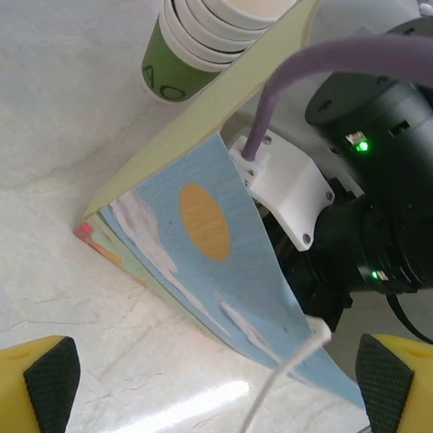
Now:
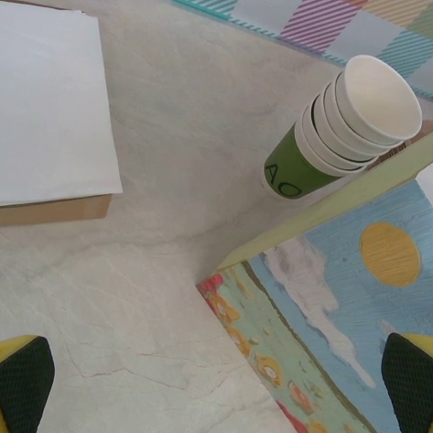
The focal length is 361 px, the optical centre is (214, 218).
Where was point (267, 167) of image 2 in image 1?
[144, 68]
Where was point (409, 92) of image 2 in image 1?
out of view
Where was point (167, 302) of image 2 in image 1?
[56, 243]
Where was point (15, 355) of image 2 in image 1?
on the gripper
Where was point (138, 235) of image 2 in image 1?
[4, 177]
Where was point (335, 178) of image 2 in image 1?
[215, 74]
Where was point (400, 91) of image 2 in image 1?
out of view
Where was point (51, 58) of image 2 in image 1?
out of view
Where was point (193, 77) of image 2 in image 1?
out of view
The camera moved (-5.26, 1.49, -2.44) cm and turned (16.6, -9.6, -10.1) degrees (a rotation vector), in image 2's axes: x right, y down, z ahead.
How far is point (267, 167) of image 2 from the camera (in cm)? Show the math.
Same point in image 1: (144, 68)
Lens distortion: small
Corrected for the turn = (144, 68) rotated by (-16.6, 9.6, 10.1) degrees = (224, 177)
Shift in x = 224 − 267 = -43 px
Pixels from centre = 224 − 214 = 10 px
Depth = (focal length × move right − pixels from centre × move ahead) ÷ shift = (361 × (-5.26) − 10 × (-2.44)) ÷ (-43) = (-1898.86 − (-24.4)) ÷ (-43) = -1874.46 ÷ (-43) = 43.6 cm
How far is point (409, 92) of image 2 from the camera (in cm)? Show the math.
Same point in image 1: out of view, so can't triangulate
Depth ≈ 33.2 cm
